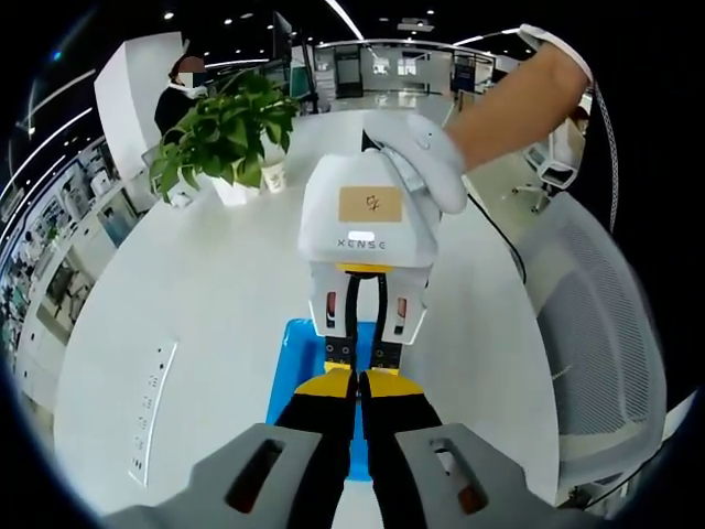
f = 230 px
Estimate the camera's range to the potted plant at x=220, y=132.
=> 34.2cm
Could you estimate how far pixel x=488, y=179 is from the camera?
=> 204.5cm
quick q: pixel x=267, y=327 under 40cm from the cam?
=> yes
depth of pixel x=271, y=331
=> 30.2cm
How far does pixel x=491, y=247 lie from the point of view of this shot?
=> 38.3cm
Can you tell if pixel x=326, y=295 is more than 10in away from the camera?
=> no
